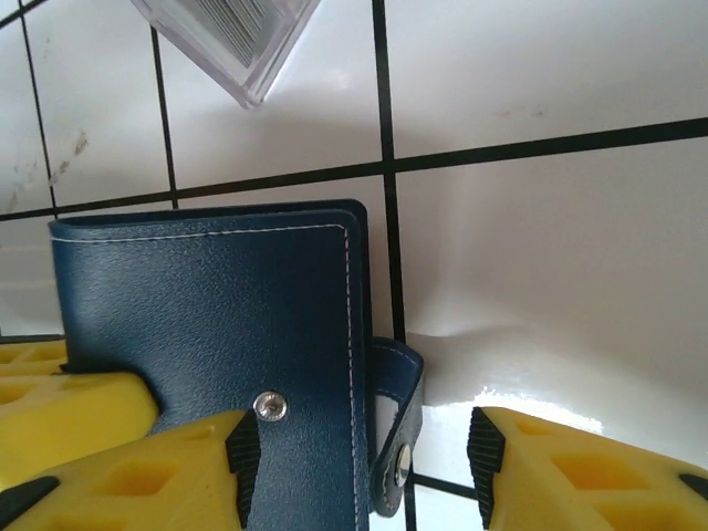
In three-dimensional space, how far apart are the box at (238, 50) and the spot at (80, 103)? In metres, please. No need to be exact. roughly 0.12m
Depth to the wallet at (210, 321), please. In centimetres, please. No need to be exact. About 11cm from the camera.
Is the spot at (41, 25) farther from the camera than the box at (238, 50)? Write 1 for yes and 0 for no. 1
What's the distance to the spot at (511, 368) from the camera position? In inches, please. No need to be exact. It's about 5in away.
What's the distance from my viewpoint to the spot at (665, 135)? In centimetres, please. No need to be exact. 10cm or so.
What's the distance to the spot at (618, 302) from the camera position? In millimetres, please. Around 105mm.
